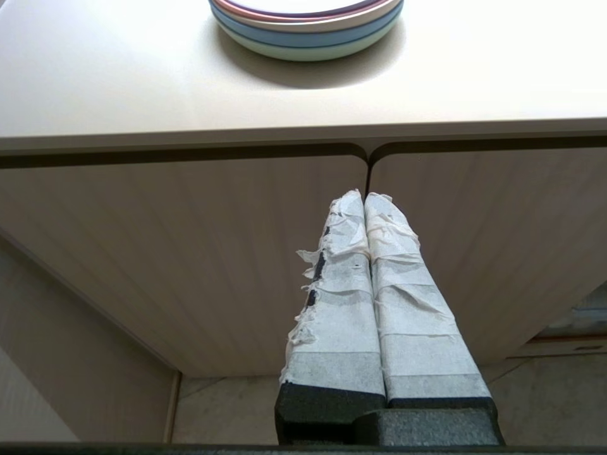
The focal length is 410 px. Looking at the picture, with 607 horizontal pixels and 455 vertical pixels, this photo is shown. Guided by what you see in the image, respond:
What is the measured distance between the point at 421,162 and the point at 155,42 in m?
0.290

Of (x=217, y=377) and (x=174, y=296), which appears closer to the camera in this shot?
(x=174, y=296)

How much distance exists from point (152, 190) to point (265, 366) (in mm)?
702

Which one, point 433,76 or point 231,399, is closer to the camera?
point 433,76

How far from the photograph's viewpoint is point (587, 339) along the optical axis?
3.348 ft

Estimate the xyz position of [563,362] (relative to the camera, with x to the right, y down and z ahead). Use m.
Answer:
(0.730, 0.380, 1.100)

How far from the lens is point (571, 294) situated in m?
0.671

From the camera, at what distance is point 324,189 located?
0.415 meters

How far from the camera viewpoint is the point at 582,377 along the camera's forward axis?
42.24 inches

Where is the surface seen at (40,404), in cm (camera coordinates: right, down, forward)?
(-37.9, 25.6, 60.9)

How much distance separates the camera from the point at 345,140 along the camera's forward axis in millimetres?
369

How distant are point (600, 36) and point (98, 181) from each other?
529 millimetres

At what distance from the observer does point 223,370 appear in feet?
3.373

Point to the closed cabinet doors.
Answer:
(176,253)

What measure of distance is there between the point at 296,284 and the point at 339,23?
1.213ft

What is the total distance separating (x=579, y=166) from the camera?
390 millimetres

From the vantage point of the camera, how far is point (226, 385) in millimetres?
1116
